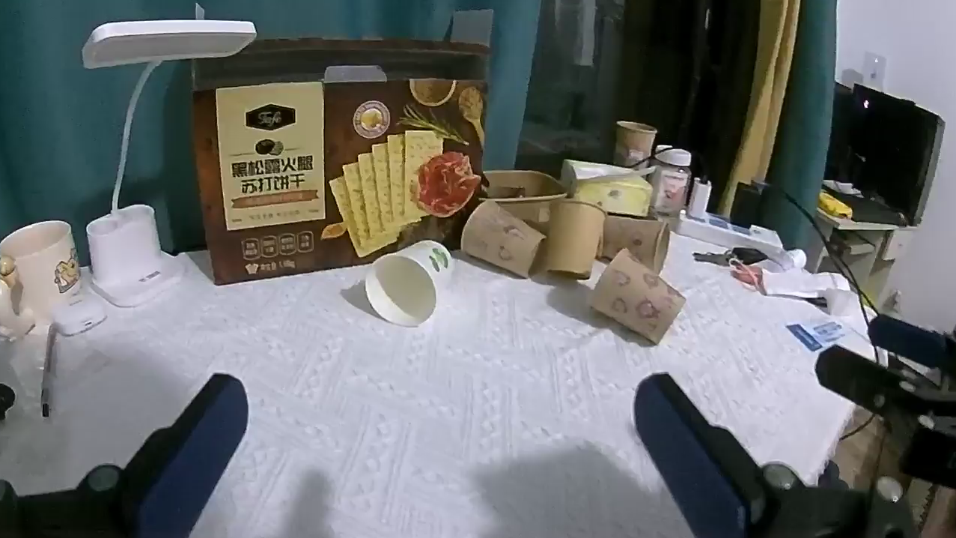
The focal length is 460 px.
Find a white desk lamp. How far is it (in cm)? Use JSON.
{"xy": [129, 265], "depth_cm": 42.6}
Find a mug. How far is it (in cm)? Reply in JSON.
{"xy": [42, 262], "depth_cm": 33.1}
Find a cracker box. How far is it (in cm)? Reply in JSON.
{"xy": [333, 153], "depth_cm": 46.4}
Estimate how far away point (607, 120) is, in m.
1.326
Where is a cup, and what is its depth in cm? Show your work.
Pixel: (404, 282)
Edge pixels: (386, 320), (427, 240)
Span in pixels = sqrt((427 - 386)^2 + (320 - 240)^2) = 90 px
True span ≈ 8.7 cm
Depth = focal length * true span / span in pixels = 460 * 8.7 / 90 = 44.5 cm
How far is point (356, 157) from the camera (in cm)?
47.8
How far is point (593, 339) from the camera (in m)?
0.426
